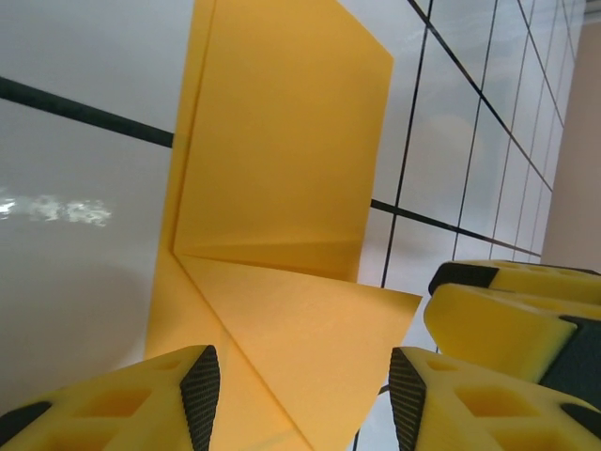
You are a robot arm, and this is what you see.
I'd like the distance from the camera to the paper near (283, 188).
5.1 inches
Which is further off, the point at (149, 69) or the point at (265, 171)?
the point at (265, 171)
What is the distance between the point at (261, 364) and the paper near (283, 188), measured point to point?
2.5 inches
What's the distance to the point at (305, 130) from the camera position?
5.3 inches
